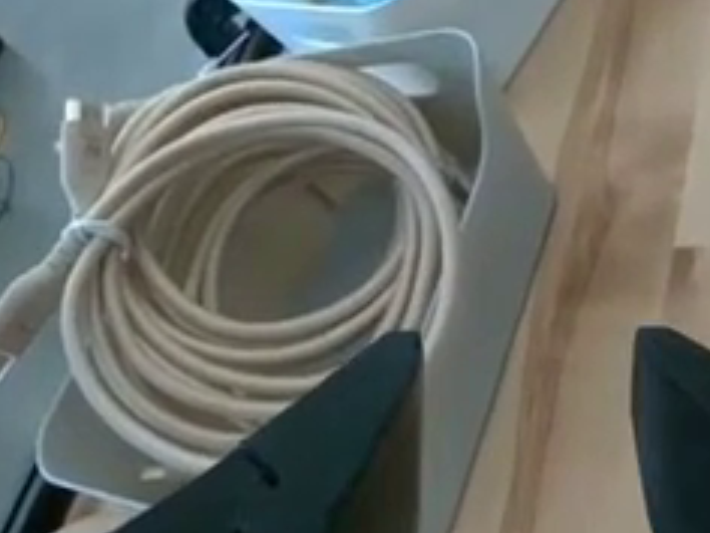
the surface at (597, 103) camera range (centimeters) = 41.0
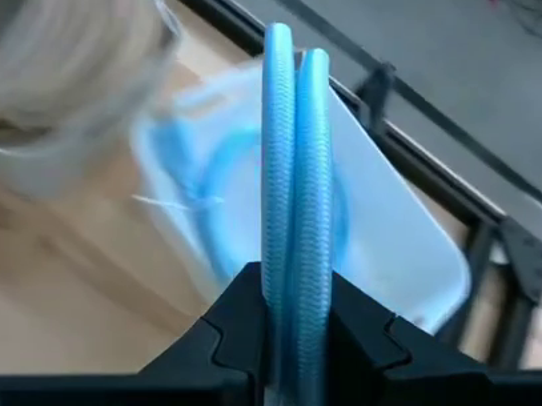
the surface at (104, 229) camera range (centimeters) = 28.7
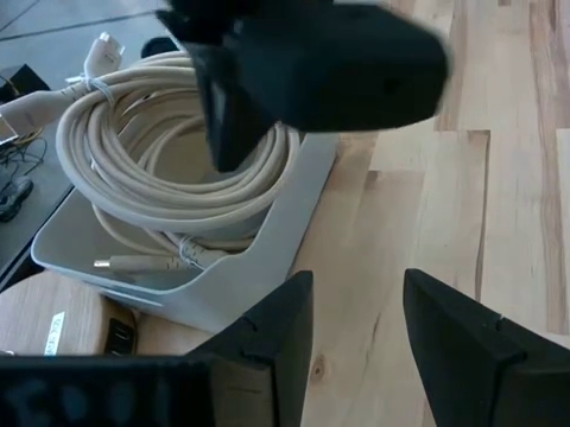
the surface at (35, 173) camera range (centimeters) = 225.5
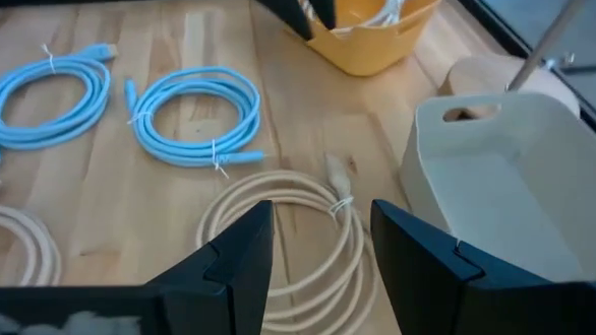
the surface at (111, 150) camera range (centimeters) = 33.5
